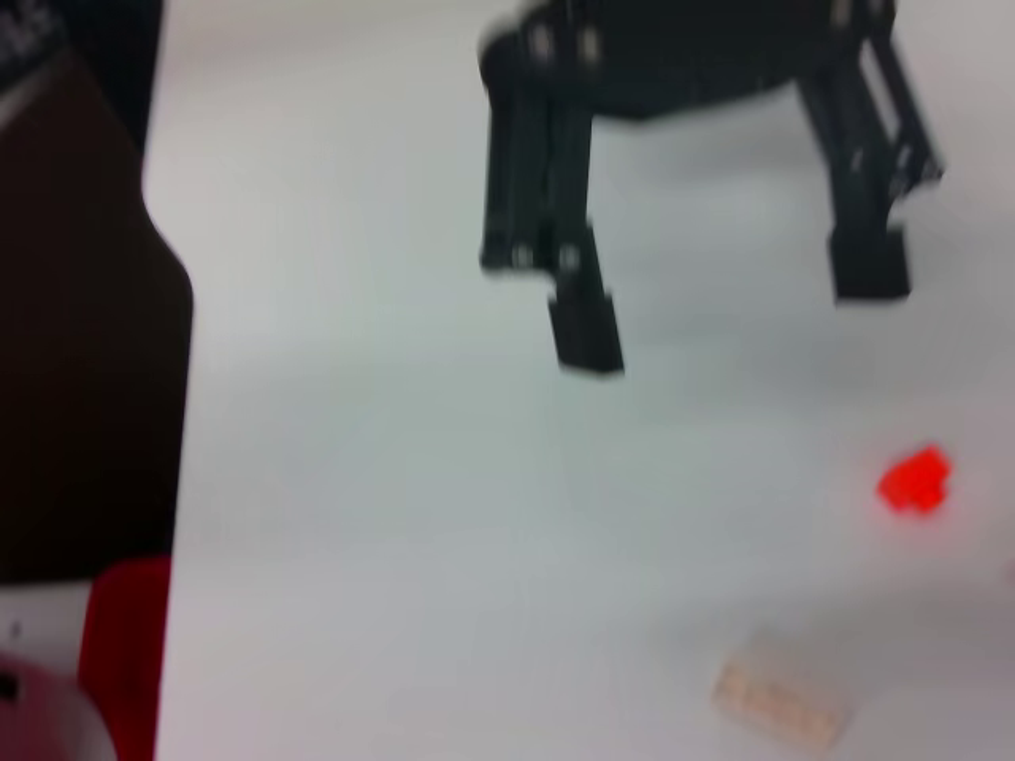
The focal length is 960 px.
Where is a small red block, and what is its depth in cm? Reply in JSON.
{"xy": [914, 484], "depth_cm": 27.2}
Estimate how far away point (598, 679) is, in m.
0.266
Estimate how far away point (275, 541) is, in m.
0.294
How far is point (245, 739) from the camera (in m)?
0.268
